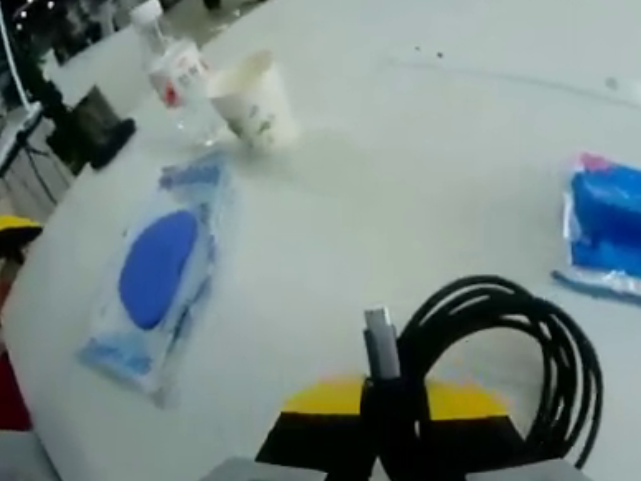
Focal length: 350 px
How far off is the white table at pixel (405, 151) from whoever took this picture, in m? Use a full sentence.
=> The camera sees the white table at pixel (405, 151) at a depth of 0.269 m.
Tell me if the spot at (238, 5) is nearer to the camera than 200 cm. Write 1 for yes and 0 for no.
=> 0
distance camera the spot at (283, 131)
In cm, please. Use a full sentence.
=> Along the camera's viewing axis, the spot at (283, 131) is 30.9 cm out.
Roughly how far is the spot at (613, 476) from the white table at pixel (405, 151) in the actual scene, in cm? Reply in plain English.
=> Straight-line distance, the spot at (613, 476) to the white table at pixel (405, 151): 27.2 cm.
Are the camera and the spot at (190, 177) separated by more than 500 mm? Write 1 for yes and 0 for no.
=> 0
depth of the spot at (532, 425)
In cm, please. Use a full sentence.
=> The camera sees the spot at (532, 425) at a depth of 13.2 cm.
